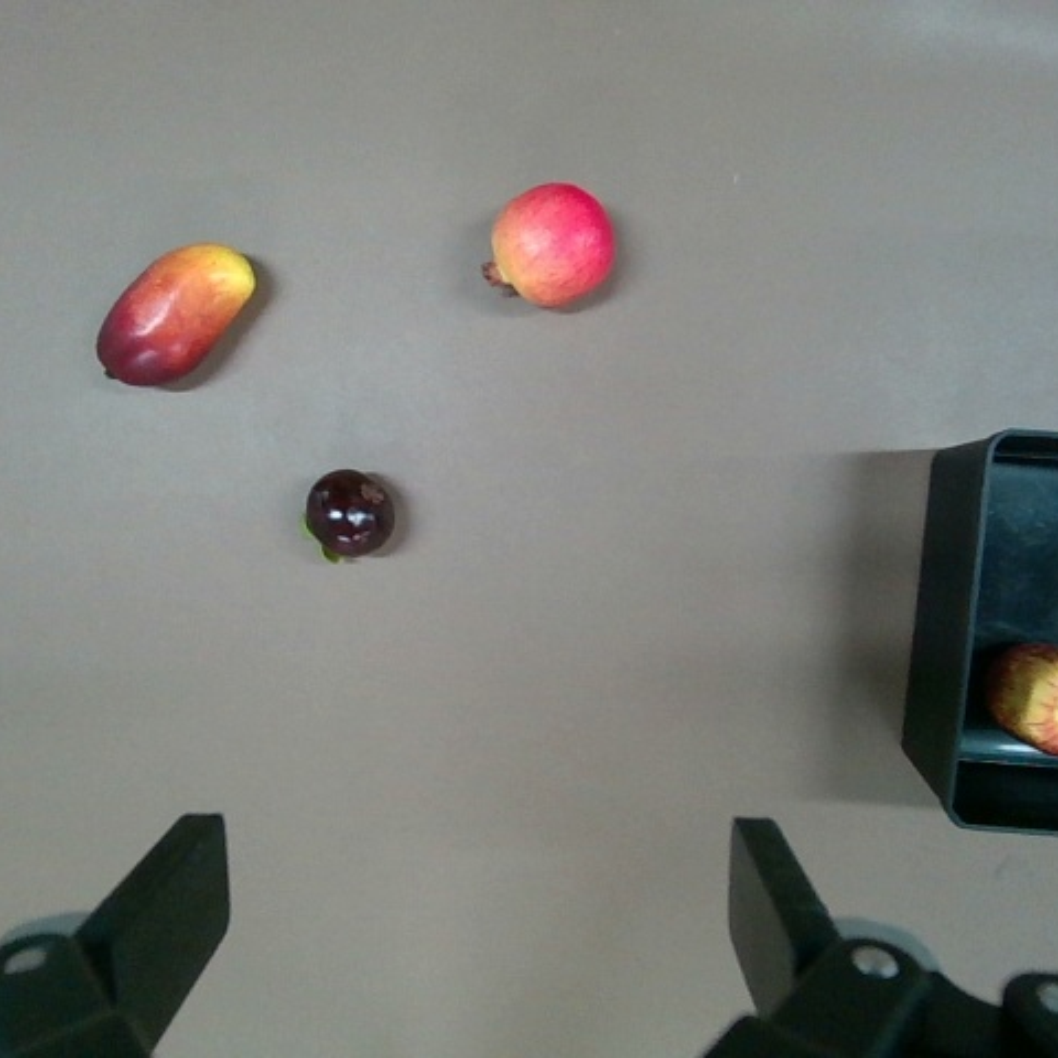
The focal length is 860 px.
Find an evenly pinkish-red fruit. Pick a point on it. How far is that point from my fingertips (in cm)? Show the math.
Where the fingertips would meet: pixel (478, 861), depth ≈ 16.4 cm
Evenly pinkish-red fruit: pixel (552, 236), depth ≈ 52.6 cm
Ahead = object depth - fingertip depth = 52.6 - 16.4 = 36.2 cm
Right of the fingertips ≈ 2.3 cm
Down from the fingertips ≈ -24.8 cm
Total distance = sqrt(ahead^2 + right^2 + down^2) = sqrt(36.2^2 + 2.3^2 + (-24.8)^2) = 43.9 cm
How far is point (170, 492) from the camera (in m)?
0.63
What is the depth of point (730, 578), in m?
0.61
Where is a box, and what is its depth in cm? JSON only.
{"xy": [1041, 552], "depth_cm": 59.5}
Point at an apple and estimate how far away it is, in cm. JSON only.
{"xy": [1050, 695], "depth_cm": 53.7}
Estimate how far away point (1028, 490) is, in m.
0.59
